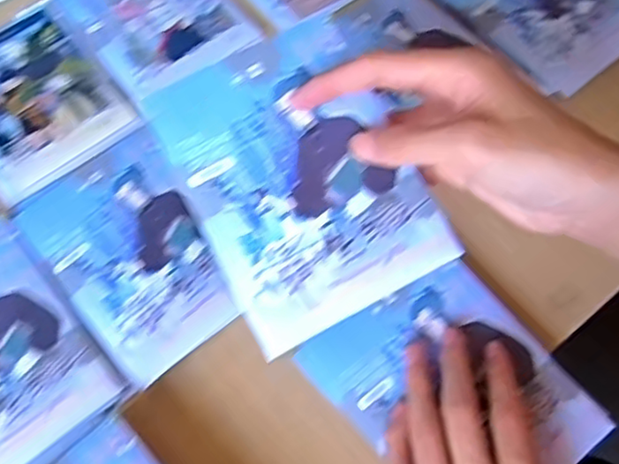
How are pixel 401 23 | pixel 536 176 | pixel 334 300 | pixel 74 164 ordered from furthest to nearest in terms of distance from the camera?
pixel 401 23, pixel 74 164, pixel 334 300, pixel 536 176

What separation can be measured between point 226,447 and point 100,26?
31.4cm

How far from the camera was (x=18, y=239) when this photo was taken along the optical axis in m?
0.397

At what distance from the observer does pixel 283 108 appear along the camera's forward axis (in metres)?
0.320

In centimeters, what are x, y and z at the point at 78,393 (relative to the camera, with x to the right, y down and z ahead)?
(-13.1, 9.1, 36.1)

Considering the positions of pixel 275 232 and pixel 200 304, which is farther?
pixel 200 304

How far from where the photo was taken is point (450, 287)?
39.1 centimetres

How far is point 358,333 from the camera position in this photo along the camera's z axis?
0.381 metres

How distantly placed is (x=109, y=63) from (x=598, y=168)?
33.6cm

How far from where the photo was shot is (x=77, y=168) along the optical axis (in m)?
0.423

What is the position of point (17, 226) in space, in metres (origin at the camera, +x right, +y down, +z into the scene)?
(-0.186, -0.004, 0.402)

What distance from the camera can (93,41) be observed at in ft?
1.513

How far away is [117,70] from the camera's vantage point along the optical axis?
1.493ft

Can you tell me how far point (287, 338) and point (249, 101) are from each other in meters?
0.118

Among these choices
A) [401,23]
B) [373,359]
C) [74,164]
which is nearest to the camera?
[373,359]

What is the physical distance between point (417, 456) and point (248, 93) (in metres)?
0.208

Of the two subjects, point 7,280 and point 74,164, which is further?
point 74,164

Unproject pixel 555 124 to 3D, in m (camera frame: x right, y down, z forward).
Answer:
(0.108, -0.047, 0.284)

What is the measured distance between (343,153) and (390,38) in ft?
0.601

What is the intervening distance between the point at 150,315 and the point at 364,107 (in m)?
0.174

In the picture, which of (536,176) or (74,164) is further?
(74,164)

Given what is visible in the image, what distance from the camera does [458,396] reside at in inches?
13.53

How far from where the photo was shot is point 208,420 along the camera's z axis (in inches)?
14.51
